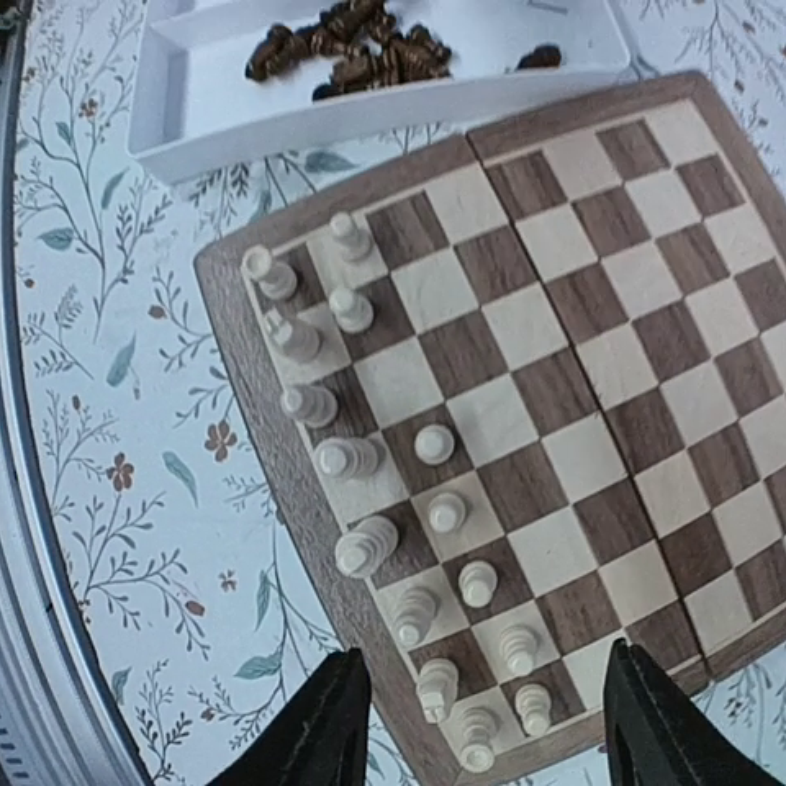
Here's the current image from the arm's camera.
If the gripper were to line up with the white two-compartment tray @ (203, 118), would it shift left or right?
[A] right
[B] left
[B] left

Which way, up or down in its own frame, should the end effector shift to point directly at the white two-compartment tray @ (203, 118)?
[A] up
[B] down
[A] up

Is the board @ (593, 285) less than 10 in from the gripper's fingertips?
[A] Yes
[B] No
[A] Yes

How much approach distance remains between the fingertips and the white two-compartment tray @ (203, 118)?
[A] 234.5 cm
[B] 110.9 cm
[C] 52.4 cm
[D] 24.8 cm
[D] 24.8 cm

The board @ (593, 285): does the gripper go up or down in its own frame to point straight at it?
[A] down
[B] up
[B] up

